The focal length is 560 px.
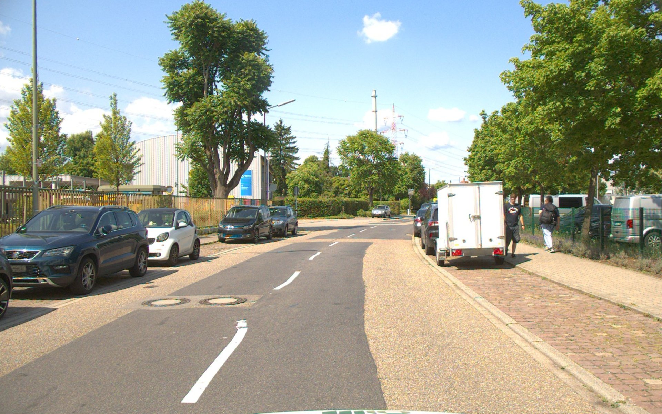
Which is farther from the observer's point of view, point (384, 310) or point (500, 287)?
point (500, 287)

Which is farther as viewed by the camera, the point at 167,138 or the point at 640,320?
the point at 167,138

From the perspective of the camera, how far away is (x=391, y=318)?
7713 mm

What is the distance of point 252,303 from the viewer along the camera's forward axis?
29.4ft

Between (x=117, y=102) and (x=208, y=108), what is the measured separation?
9.83 meters

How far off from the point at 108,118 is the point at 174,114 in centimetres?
1319

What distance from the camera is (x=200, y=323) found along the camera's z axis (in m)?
7.45

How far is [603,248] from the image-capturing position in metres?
16.6

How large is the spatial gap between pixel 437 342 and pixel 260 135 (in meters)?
30.7

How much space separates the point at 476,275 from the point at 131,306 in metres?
8.01

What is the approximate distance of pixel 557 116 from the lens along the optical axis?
13627 mm

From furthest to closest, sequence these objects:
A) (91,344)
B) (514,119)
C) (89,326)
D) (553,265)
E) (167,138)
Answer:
(167,138)
(514,119)
(553,265)
(89,326)
(91,344)

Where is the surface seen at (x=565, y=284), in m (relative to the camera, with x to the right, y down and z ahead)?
(4.47, 1.49, 10.86)

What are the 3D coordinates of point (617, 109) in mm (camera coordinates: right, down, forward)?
(6429, -2055, 12747)

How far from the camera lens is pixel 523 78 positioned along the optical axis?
14.0 metres

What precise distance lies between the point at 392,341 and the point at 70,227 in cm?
880

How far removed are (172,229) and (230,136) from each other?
67.0ft

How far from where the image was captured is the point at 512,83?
14.1 m

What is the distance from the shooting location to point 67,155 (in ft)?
62.2

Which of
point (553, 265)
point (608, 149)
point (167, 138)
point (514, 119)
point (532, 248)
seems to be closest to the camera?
point (553, 265)

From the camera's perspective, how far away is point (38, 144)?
15143 millimetres

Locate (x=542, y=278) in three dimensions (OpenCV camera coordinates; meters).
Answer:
(4.40, 1.53, 11.89)

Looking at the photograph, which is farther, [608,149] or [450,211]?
[608,149]
